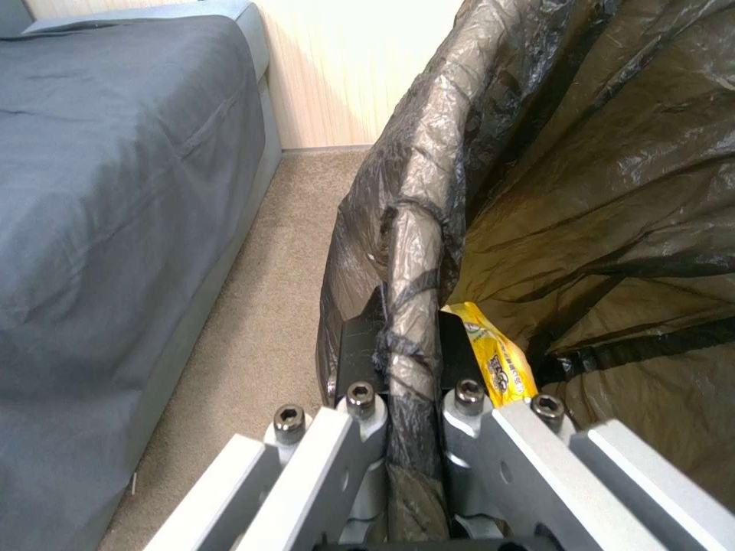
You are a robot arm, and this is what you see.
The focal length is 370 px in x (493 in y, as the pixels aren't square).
Between the surface at (x=418, y=417) and the surface at (x=174, y=213), how far is it? No need to be exact. Don't use digits.
fifty-one centimetres
Between the surface at (x=59, y=278) and the surface at (x=214, y=377), how far is it? No need to be exact. Don't use digits.
twenty-nine centimetres
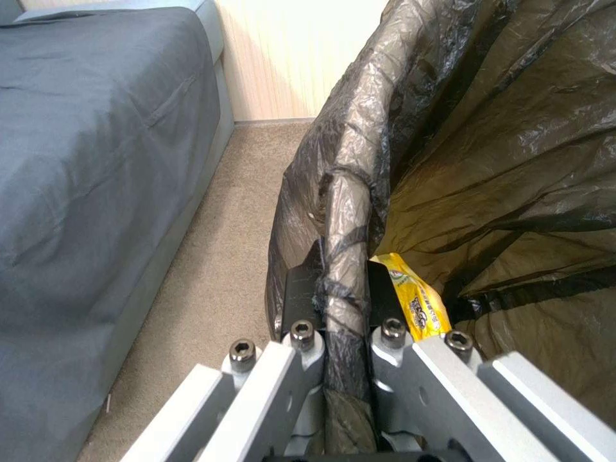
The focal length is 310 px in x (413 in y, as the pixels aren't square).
Between the surface at (x=82, y=135) and the surface at (x=281, y=78), how far is it? No need to be exact. Don't use digits.
fifty-eight centimetres
Between the surface at (x=331, y=376) and the surface at (x=110, y=54), how far is it? No need to be exact. Don't use digits.
sixty-five centimetres
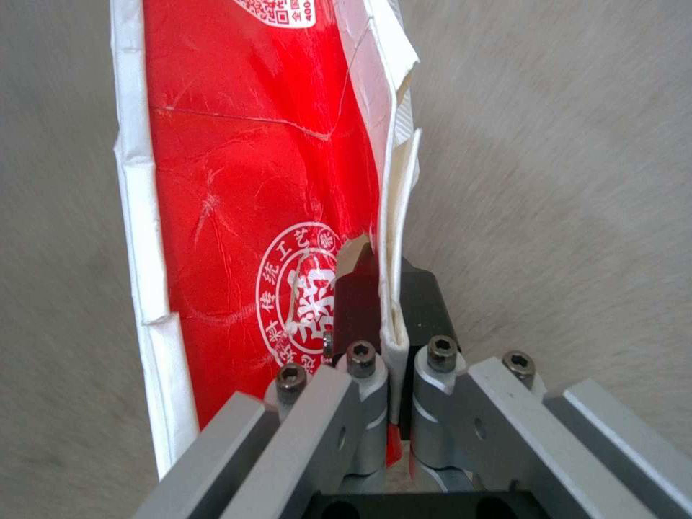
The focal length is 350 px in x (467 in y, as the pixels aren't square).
Between the grey floor seen at (x=562, y=181) and the surface at (x=577, y=272), how far is it? No need to be exact. Don't use digits.
five centimetres
Between the surface at (x=231, y=161) and the surface at (x=230, y=86), how far is it? No need to be exact. Don't use digits.
three centimetres
